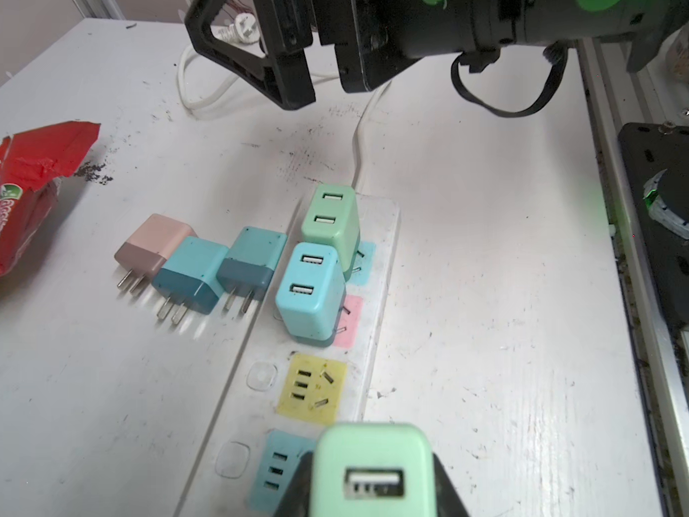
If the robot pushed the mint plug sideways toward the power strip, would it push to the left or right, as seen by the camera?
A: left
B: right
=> A
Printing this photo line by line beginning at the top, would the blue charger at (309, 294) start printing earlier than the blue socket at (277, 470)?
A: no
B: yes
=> B
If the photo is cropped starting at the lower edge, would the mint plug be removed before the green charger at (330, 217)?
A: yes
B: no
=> A
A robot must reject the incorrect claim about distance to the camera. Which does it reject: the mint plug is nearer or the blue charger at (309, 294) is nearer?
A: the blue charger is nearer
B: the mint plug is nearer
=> A
